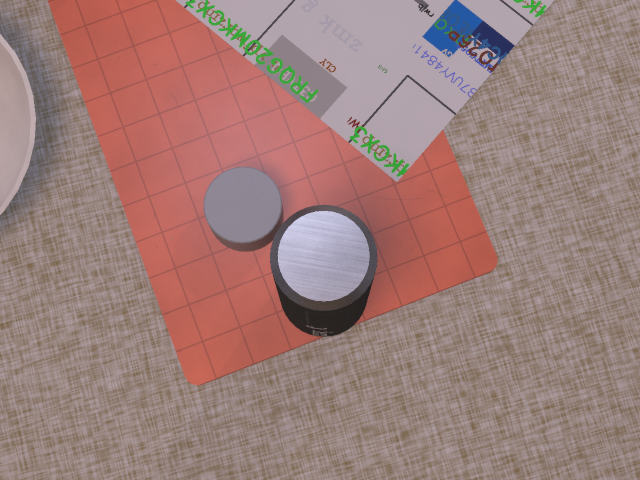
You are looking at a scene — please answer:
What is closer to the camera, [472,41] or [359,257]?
[359,257]

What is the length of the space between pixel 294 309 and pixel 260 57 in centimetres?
20.0

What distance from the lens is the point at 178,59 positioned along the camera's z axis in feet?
2.311

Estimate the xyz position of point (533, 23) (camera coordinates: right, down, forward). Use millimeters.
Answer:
(136, -138, 708)

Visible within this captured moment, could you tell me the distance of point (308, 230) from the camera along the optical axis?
21.52 inches

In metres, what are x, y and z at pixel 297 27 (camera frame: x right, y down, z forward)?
(-0.014, -0.135, 0.708)

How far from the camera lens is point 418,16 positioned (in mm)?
709

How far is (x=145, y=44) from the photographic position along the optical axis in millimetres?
706

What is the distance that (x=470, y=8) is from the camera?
2.329 feet

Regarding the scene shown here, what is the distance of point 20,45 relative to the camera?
0.710 m

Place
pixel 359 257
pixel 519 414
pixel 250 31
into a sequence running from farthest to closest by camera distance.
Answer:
pixel 250 31 → pixel 519 414 → pixel 359 257

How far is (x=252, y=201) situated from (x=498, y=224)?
0.153m

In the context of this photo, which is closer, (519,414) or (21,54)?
(519,414)

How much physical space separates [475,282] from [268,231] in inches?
5.18

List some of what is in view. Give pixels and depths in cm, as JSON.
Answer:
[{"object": "can", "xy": [323, 269], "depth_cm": 54.3}]

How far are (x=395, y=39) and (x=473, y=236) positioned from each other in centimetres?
13.5

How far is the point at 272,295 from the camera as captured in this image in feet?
2.218

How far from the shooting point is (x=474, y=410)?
0.665m
